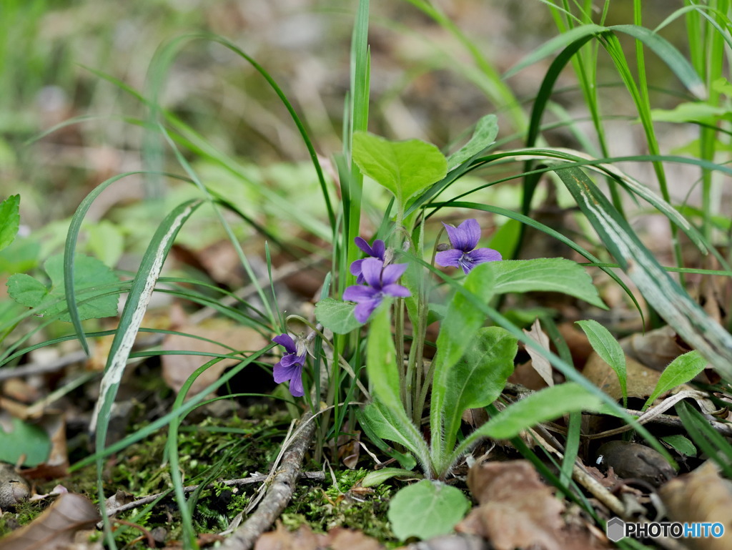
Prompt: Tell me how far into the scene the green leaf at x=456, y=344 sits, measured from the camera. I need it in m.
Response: 0.192

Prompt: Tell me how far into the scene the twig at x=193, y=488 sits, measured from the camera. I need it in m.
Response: 0.221

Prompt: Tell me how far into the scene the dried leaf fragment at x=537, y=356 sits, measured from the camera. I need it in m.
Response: 0.239

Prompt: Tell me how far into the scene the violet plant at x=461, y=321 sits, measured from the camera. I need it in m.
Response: 0.190

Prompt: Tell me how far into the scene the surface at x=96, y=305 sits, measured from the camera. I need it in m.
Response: 0.222

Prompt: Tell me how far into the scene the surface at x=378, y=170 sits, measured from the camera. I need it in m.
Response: 0.201

